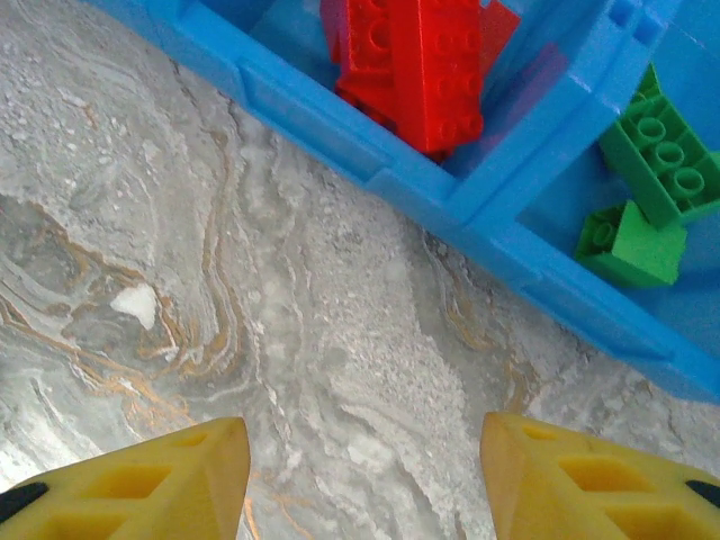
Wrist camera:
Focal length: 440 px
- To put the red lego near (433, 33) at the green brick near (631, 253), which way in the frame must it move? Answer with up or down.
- down
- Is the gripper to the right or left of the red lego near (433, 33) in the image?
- left
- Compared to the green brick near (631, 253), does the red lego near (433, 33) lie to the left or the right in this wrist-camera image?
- left
